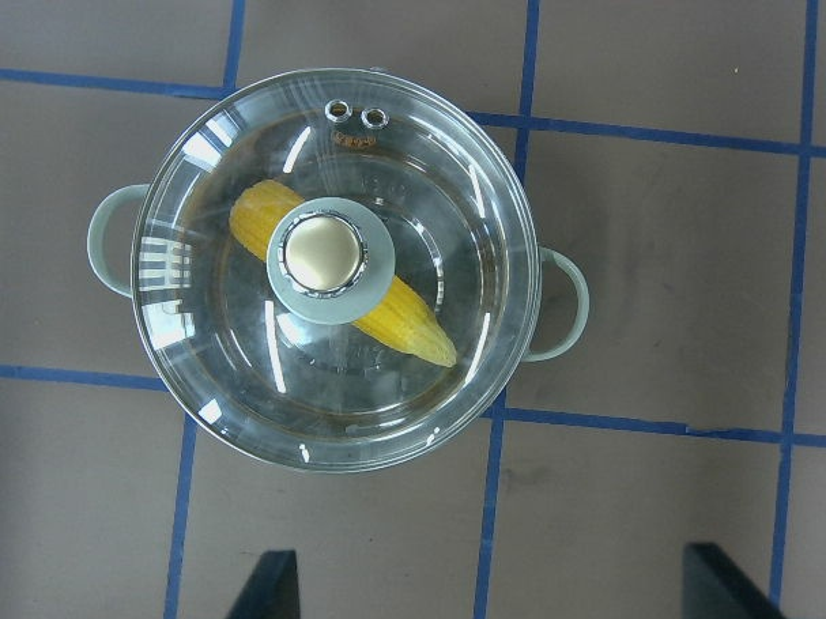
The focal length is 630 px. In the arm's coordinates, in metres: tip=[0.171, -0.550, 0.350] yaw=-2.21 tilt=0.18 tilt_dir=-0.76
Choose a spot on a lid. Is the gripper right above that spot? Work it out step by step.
Lid: at (286, 380)
Spot straight below the gripper: (447, 436)
Gap right in the picture ≈ -0.115 m
Gap up in the picture ≈ 0.047 m
Picture right, in the arm's axes = (cos(yaw), sin(yaw)) = (cos(-2.21), sin(-2.21)) = (-0.597, -0.803)
Picture up, in the arm's axes = (-sin(yaw), cos(yaw)) = (0.803, -0.597)
Move = gap right × picture right + gap up × picture up = -0.115 × (-0.597, -0.803) + 0.047 × (0.803, -0.597) = (0.106, 0.064) m
Target = tip + move = (0.171, -0.550) + (0.106, 0.064) = (0.277, -0.486) m
Distance to move = √(0.106² + 0.064²) = 0.124 m
Lined up (within 0.02 m)? 0.124 ≥ 0.02, so no
